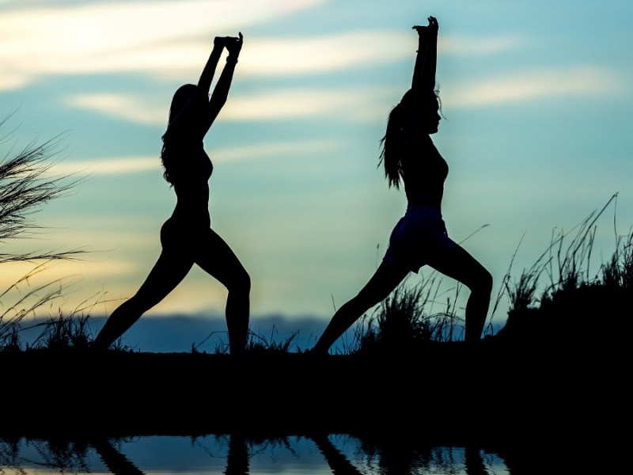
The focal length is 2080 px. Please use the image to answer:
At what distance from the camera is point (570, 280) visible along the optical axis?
55.4 ft

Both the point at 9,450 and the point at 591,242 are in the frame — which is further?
the point at 591,242

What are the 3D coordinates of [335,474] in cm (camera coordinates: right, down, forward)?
(8, 102, 896)

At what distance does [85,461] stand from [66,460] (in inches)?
5.5

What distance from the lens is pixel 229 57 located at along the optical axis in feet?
44.9

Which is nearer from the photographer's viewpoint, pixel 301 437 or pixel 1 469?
pixel 1 469

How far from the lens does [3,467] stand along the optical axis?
9.44 m

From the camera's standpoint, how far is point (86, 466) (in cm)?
940

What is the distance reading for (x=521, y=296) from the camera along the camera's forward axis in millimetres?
16952

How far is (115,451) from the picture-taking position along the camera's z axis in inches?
410

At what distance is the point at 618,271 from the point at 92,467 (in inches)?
339

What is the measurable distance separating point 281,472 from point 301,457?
945 mm

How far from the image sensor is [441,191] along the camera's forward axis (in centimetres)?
1369

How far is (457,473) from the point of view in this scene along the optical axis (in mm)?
9048

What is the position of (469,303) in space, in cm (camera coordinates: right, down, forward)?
(100, 43, 1363)

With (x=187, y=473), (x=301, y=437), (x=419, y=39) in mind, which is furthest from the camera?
(x=419, y=39)

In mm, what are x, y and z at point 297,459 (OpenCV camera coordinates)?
(-93, 1060, 9923)

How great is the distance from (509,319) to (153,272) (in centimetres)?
406

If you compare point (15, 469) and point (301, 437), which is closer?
point (15, 469)

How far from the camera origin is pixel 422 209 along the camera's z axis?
13.6 meters

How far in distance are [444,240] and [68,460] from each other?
14.0 ft

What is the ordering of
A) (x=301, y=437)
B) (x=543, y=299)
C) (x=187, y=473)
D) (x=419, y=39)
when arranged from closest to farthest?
(x=187, y=473), (x=301, y=437), (x=419, y=39), (x=543, y=299)

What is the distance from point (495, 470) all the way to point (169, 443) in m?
2.40
